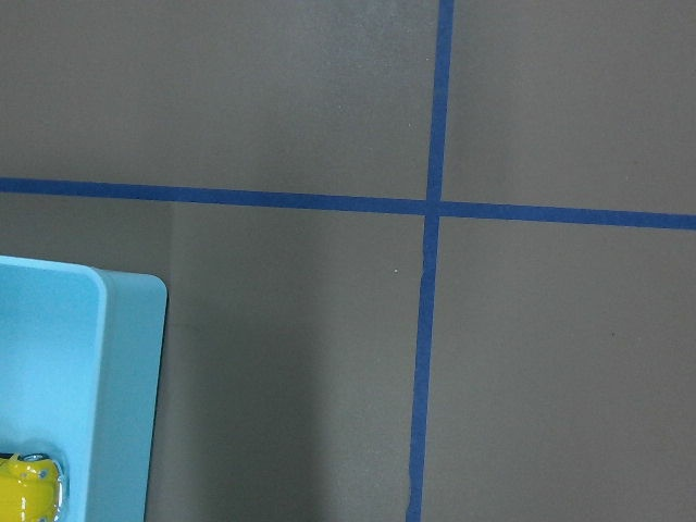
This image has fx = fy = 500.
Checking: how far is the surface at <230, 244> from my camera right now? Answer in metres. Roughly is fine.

0.35 metres

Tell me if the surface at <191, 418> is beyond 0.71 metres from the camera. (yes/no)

no

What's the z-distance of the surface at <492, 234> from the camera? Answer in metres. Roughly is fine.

0.34 metres

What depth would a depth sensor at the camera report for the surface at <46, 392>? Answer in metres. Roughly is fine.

0.35 metres

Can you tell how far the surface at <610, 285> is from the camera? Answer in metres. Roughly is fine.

0.34 metres

